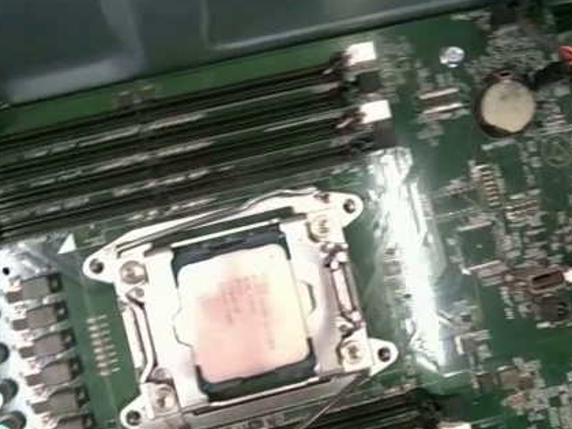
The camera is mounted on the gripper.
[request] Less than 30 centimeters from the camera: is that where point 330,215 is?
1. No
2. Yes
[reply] 2. Yes
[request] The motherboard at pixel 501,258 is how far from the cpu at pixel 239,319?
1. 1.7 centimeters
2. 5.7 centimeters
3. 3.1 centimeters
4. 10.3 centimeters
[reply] 4. 10.3 centimeters
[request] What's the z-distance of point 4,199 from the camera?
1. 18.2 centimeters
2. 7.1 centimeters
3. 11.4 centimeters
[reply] 1. 18.2 centimeters
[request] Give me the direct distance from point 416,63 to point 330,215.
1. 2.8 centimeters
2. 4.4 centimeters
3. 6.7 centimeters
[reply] 3. 6.7 centimeters
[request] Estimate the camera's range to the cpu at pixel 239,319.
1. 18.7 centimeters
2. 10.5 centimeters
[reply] 1. 18.7 centimeters
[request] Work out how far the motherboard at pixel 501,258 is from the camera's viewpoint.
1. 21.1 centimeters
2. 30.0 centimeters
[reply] 1. 21.1 centimeters
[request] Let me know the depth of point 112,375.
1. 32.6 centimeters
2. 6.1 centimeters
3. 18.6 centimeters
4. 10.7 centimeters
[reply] 3. 18.6 centimeters
